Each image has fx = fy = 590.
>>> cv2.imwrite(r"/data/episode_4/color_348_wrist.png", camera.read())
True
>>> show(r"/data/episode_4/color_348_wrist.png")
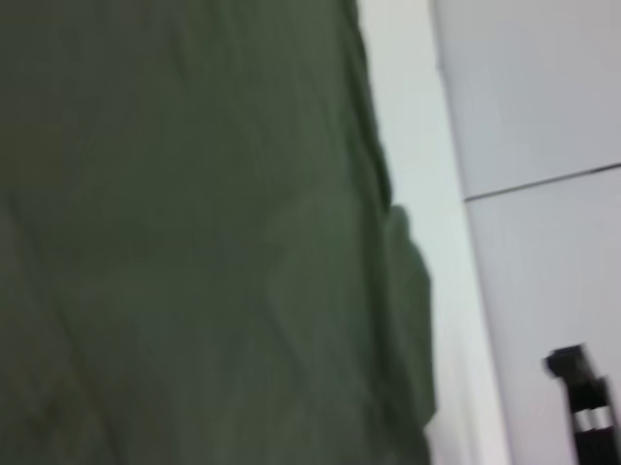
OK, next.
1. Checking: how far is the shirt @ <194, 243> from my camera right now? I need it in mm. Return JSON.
{"estimate_mm": 265}
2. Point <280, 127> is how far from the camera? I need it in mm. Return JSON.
{"estimate_mm": 358}
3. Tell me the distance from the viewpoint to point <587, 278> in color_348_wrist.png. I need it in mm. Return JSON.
{"estimate_mm": 722}
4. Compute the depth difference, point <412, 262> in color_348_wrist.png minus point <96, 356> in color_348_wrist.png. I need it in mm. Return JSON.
{"estimate_mm": 310}
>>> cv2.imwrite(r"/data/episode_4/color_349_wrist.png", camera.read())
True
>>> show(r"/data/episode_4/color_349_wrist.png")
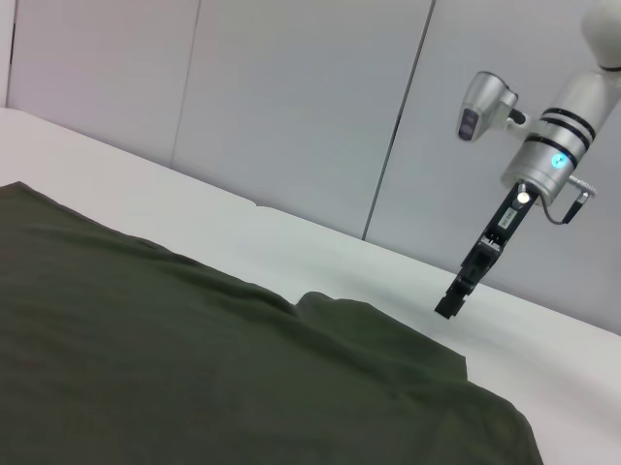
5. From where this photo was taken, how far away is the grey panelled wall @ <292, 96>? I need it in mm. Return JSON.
{"estimate_mm": 915}
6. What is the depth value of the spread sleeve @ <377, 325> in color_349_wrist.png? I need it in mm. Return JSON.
{"estimate_mm": 614}
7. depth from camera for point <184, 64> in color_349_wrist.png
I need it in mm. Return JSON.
{"estimate_mm": 975}
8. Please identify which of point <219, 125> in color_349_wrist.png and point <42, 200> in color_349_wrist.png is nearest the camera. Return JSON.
{"estimate": "point <42, 200> in color_349_wrist.png"}
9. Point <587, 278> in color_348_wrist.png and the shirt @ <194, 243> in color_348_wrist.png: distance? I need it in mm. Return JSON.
{"estimate_mm": 604}
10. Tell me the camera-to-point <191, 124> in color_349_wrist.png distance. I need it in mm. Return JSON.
{"estimate_mm": 995}
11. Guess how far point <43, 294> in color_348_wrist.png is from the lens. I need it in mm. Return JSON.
{"estimate_mm": 192}
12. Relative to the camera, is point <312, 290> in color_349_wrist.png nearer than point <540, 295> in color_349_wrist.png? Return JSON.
{"estimate": true}
